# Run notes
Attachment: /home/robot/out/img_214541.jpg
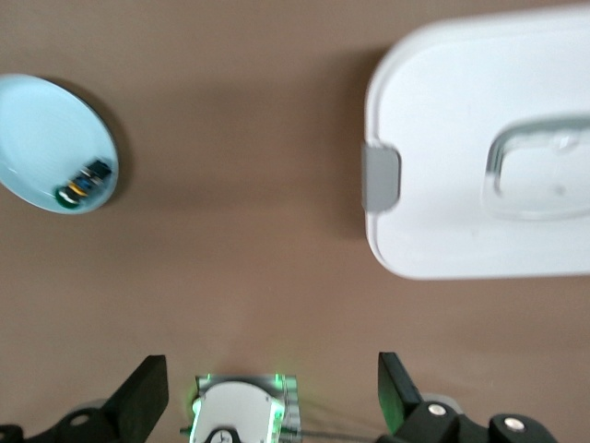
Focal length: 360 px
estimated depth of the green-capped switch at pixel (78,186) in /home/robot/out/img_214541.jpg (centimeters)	47.0
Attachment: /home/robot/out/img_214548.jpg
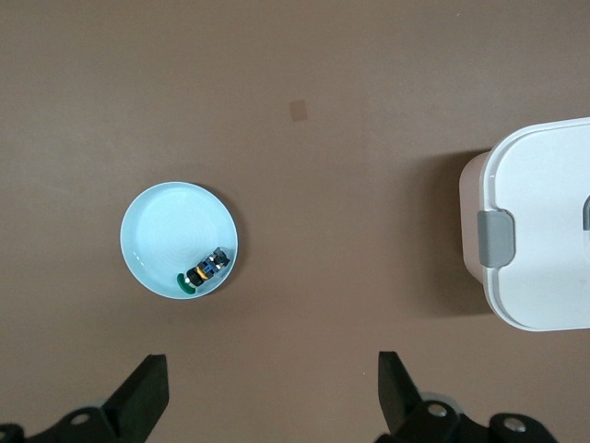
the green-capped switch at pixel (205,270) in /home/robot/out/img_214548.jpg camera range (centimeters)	53.4
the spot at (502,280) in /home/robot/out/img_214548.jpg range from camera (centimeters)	39.8
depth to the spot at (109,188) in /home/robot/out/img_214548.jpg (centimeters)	56.4
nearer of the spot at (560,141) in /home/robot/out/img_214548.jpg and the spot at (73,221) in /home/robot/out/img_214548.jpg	spot at (560,141) in /home/robot/out/img_214548.jpg
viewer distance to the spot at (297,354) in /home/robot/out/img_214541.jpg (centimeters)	65.0
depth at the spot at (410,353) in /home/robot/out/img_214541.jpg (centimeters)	63.3
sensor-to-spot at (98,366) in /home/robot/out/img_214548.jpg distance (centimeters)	60.5
